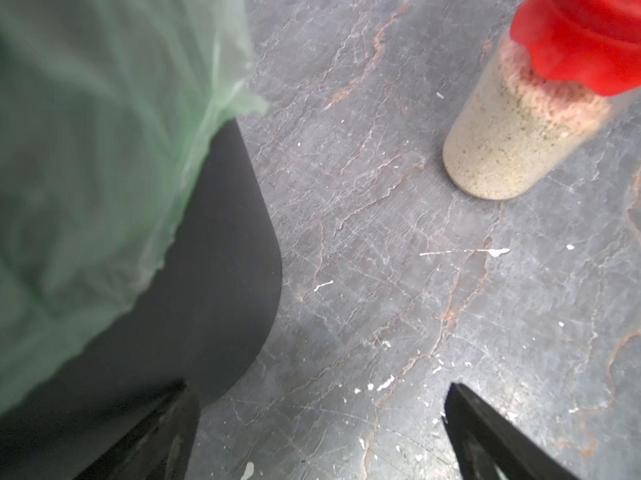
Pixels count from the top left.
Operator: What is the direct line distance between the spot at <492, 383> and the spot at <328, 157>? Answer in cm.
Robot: Just about 19.9 cm.
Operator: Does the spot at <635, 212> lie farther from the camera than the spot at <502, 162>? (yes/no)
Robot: Yes.
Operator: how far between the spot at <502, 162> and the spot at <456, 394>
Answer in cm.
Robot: Somewhere around 15.1 cm.
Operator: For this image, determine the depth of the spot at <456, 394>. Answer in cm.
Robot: 8.7 cm, roughly.
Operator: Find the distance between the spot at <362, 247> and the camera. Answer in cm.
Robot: Roughly 20.8 cm.
